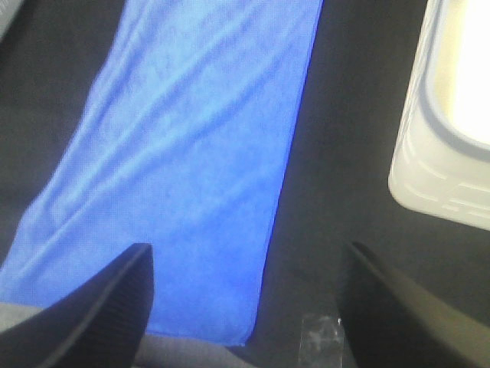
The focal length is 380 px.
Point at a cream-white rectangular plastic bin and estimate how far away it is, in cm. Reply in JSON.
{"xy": [439, 174], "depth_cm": 32.1}
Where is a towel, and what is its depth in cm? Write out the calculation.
Pixel: (172, 164)
Edges: (74, 133), (282, 176)
Size in the image = √((282 - 74)² + (176 - 133)²) = 212 px
Actual size ≈ 29.5 cm
Depth = focal length × actual size / size in the image = 380 × 29.5 / 212 = 52.9 cm
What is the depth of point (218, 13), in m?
0.574
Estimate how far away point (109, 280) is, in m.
0.091
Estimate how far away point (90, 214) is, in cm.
48.9
